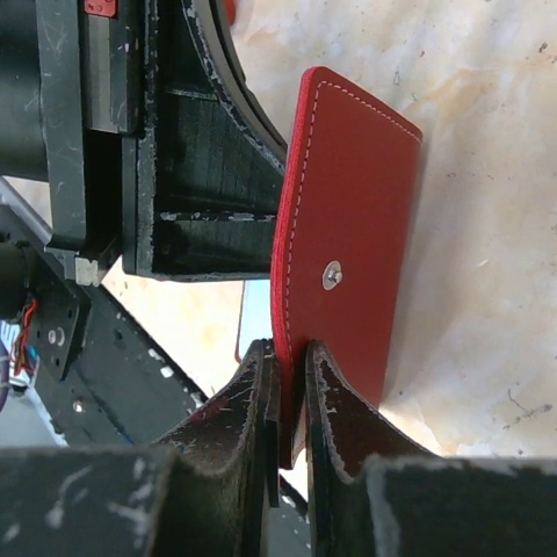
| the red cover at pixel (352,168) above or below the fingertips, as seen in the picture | above |
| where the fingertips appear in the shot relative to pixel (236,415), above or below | above |
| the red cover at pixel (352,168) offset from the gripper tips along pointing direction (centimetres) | 3.6 |
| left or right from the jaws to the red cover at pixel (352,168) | right |
